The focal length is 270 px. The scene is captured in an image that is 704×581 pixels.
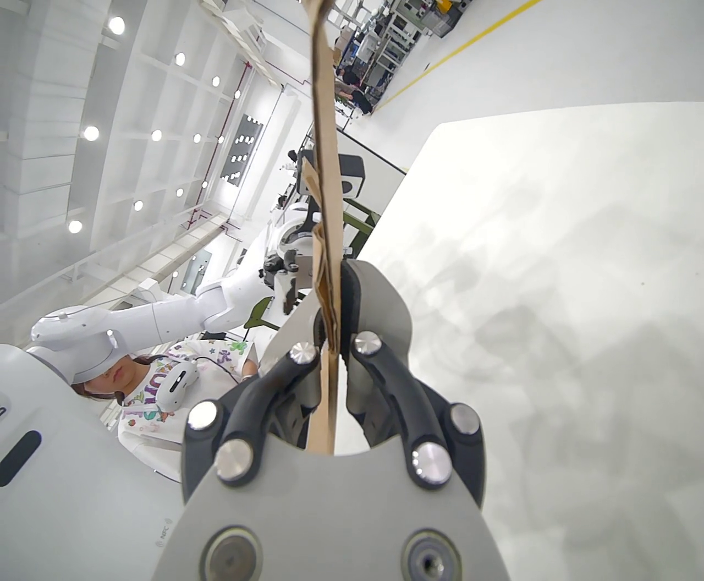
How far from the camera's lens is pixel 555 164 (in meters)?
0.25

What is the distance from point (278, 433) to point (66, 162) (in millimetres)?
5402

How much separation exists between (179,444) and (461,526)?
1017 mm

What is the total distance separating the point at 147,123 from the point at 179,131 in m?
0.78

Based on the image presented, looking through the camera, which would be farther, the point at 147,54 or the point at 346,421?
the point at 147,54

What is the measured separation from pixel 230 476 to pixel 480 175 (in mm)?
410

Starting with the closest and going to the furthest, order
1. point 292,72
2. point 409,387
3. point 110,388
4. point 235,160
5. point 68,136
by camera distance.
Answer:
point 409,387 → point 110,388 → point 68,136 → point 292,72 → point 235,160

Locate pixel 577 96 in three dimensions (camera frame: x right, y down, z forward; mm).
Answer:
(988, -748, 1020)

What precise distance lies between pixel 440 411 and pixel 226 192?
7.03m

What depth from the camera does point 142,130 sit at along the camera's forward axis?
4.23 metres

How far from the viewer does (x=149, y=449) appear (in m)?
0.73

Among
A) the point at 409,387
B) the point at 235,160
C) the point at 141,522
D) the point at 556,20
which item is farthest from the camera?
the point at 235,160

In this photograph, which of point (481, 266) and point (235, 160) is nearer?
point (481, 266)

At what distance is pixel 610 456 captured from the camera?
13.1 cm

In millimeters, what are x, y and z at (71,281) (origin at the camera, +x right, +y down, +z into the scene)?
(-4746, 159, 4199)

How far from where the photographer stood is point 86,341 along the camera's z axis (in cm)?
44.7

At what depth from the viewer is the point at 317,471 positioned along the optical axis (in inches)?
2.22

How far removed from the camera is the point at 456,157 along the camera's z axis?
434mm

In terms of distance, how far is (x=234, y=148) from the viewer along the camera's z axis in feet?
19.64

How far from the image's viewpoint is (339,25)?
3.93 meters

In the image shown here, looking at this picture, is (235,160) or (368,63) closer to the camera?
(368,63)

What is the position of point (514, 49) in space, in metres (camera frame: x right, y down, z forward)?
(1.100, -1.457, 1.585)

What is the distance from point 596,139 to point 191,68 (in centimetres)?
629.0
